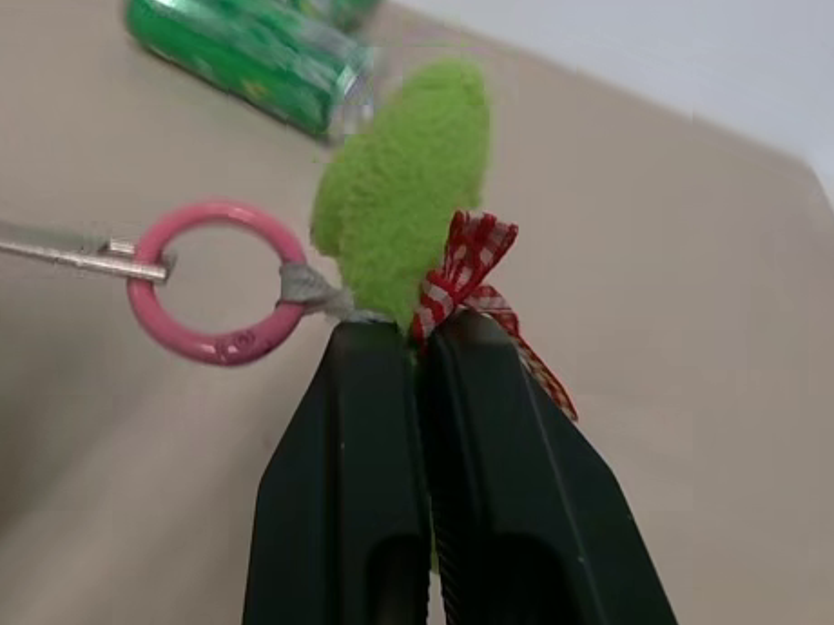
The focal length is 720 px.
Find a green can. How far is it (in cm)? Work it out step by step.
Pixel: (249, 46)
Edges: (230, 91), (274, 2)
Size in pixels = sqrt((274 - 230)^2 + (91 - 2)^2) = 99 px
Physical size ≈ 5.4 cm
Depth = focal length * physical size / size in pixels = 720 * 5.4 / 99 = 39.3 cm
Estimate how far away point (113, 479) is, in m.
0.204
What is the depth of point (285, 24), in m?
0.385
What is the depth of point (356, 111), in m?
0.400
